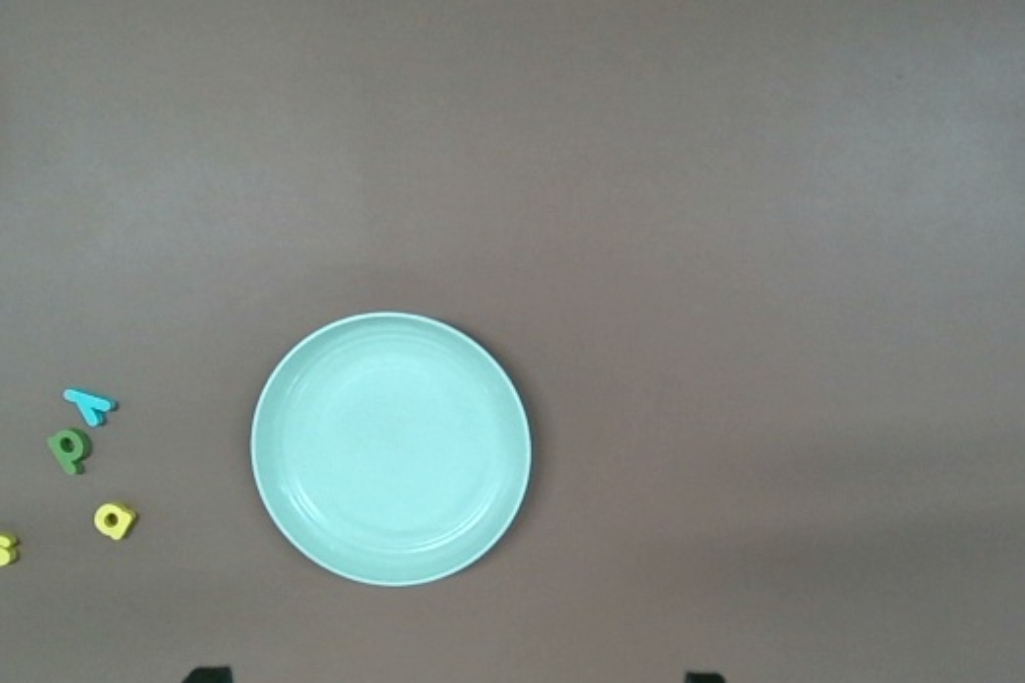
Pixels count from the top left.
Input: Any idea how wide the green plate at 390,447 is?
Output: 20.0 centimeters.
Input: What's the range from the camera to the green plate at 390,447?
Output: 56.3 centimeters.
